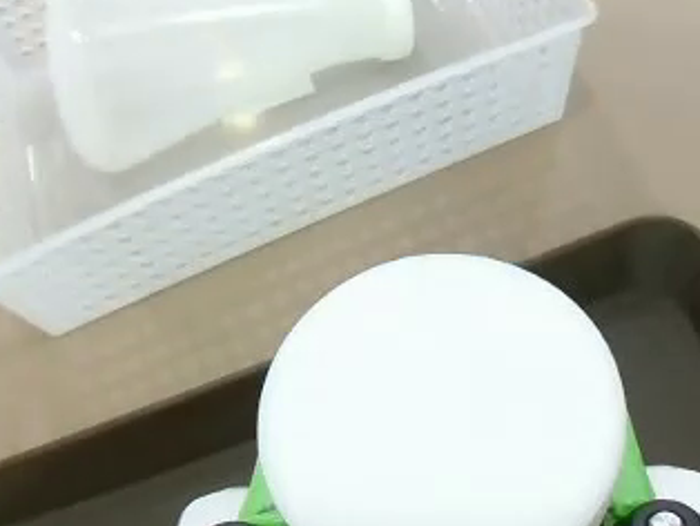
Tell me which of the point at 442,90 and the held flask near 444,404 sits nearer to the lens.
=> The held flask near 444,404.
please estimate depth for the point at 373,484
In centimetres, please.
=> 10.5 centimetres.
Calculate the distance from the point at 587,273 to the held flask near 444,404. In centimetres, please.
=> 22.0 centimetres.
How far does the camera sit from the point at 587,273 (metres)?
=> 0.312 metres.
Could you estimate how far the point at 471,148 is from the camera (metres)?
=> 0.363 metres.
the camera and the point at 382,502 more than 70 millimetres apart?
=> Yes.
